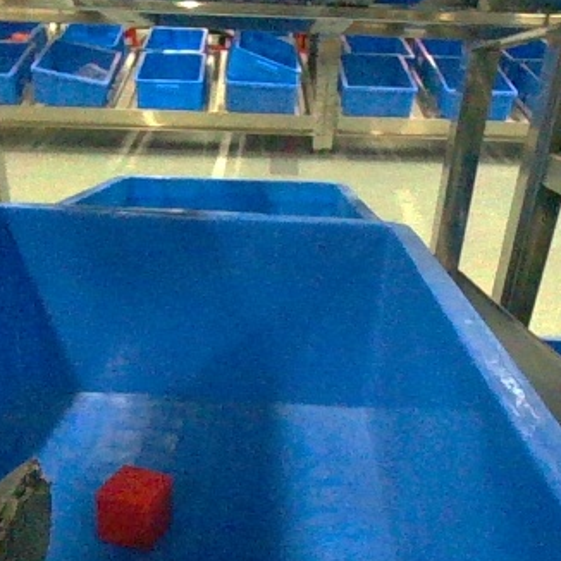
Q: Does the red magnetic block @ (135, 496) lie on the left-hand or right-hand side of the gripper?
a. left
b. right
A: a
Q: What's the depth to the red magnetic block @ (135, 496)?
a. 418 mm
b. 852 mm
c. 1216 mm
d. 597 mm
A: a
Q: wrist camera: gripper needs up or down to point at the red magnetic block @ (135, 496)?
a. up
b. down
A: b
